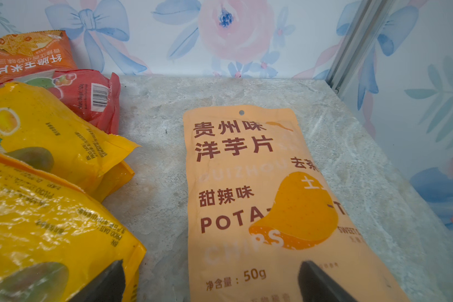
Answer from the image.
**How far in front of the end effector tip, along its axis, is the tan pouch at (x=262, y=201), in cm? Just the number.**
6.7

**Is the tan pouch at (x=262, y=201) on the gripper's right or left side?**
right

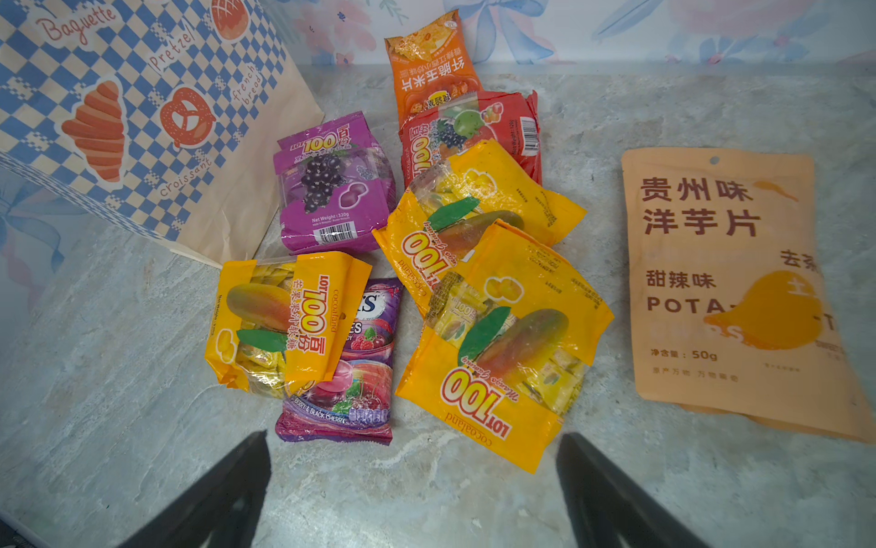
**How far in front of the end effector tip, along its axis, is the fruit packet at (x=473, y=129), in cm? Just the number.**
33.3

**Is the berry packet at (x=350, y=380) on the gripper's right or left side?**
left

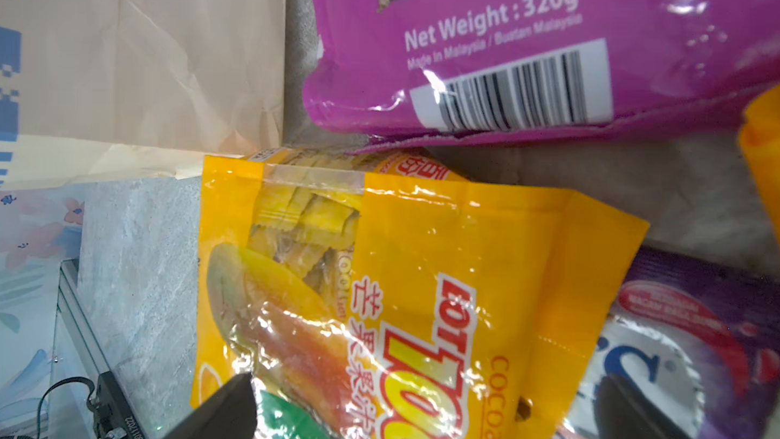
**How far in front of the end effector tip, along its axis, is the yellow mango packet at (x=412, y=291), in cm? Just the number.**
2.0

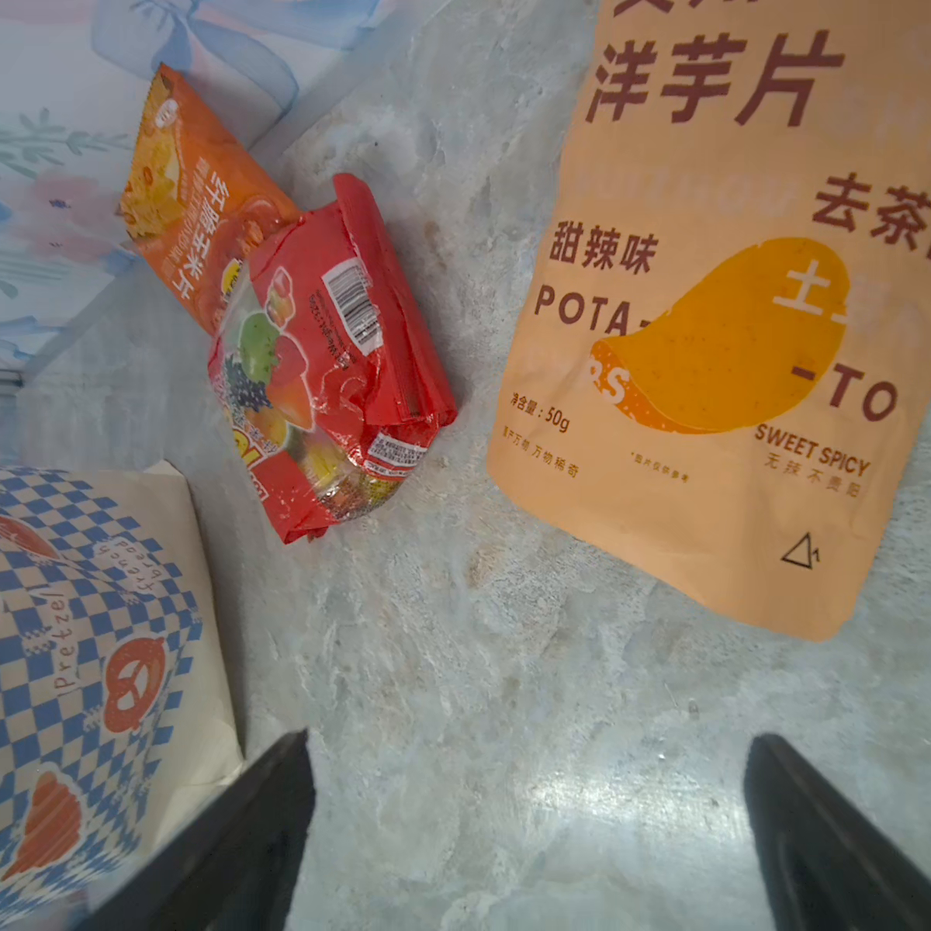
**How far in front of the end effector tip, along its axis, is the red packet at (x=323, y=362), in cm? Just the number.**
20.4

